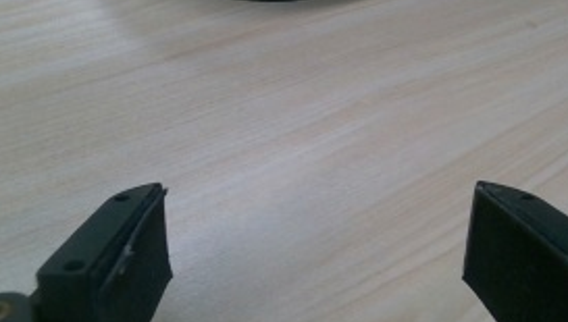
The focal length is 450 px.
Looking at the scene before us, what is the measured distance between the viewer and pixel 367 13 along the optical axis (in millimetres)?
211

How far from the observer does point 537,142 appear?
0.200m

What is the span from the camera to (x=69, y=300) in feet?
0.206

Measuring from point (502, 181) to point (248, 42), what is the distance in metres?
0.116

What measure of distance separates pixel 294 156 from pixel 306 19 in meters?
0.070

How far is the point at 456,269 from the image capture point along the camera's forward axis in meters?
0.157

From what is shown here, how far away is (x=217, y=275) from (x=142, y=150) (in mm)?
48

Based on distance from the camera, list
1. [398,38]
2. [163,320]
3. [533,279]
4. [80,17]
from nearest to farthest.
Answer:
[533,279] < [163,320] < [80,17] < [398,38]

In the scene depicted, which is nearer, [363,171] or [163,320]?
[163,320]

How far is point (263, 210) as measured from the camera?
148mm

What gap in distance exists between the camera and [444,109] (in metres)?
0.194

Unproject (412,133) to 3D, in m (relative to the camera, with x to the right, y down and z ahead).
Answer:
(0.051, -0.011, 0.182)

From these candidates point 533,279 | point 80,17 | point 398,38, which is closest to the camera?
point 533,279

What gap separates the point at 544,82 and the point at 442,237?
0.113 metres

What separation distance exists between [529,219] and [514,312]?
1.9cm

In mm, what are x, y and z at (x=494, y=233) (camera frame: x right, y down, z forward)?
(42, 15, 91)

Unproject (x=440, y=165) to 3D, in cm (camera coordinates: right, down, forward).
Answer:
(6.1, 0.2, 17.8)

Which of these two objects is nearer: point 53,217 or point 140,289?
point 140,289

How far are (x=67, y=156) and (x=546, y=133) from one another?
0.196 metres

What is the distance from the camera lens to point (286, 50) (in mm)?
186

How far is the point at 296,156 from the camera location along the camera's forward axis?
162mm

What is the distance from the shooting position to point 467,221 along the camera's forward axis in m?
0.168
